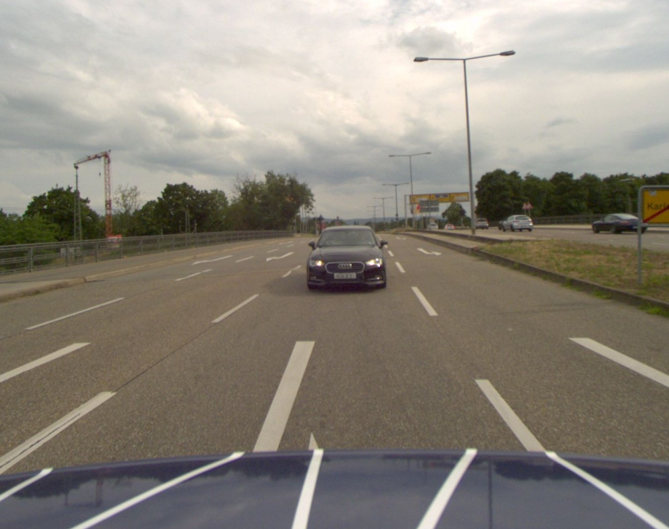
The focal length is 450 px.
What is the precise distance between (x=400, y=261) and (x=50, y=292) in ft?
37.3

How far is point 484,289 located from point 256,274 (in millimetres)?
7246

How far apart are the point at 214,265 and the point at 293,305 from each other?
10668mm

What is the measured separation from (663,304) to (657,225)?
4.75 feet

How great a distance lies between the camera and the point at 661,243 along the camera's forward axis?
19.0 meters

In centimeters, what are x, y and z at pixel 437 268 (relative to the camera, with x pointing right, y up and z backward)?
(317, -10, -1426)

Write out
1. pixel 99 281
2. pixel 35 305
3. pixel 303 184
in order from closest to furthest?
pixel 35 305 → pixel 99 281 → pixel 303 184

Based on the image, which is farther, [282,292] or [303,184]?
[303,184]

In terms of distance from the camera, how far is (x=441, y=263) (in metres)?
15.6

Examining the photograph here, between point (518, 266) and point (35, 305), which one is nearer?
point (35, 305)

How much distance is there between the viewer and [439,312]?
26.0ft

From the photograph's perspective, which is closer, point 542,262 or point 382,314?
point 382,314

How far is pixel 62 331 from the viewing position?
7.80m

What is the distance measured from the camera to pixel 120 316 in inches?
341

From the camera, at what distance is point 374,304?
349 inches

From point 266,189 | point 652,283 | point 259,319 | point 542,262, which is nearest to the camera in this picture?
point 259,319

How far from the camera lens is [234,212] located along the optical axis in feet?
255

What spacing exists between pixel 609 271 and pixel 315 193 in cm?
6389

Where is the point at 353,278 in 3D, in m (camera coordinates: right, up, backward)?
(0.38, -0.27, -9.61)

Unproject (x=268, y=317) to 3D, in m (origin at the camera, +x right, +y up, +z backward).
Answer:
(-1.18, -0.93, -8.08)

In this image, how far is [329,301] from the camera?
946 cm

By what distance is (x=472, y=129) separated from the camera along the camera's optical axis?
82.7ft

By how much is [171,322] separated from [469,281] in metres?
7.12
